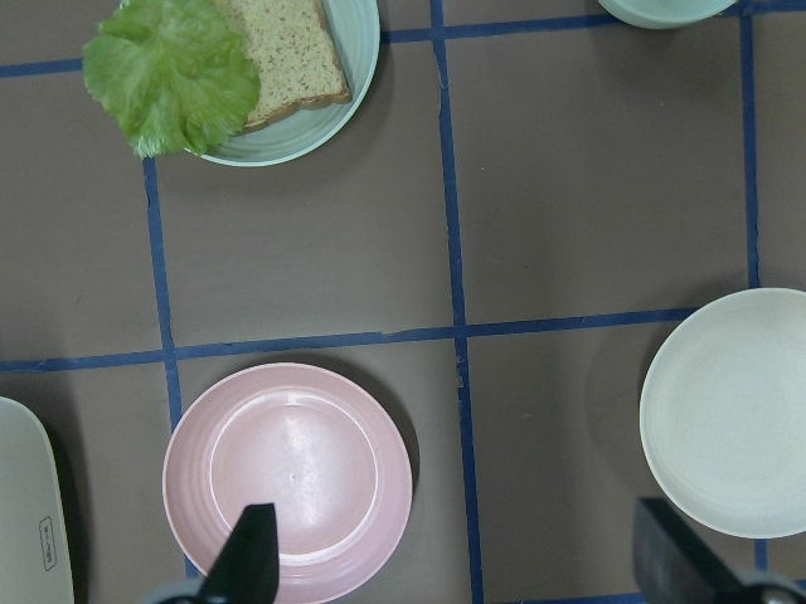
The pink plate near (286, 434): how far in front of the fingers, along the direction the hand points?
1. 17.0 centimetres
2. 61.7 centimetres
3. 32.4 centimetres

3

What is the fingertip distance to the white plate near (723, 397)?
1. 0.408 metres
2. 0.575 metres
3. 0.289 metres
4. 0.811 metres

1

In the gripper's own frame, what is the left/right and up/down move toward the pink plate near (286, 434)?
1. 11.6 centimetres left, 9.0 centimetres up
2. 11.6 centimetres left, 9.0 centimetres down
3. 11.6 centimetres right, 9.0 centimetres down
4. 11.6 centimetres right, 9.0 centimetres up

2

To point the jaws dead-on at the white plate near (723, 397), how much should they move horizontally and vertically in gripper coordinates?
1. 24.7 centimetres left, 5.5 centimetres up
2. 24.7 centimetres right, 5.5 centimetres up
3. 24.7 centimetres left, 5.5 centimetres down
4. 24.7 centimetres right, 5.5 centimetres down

4

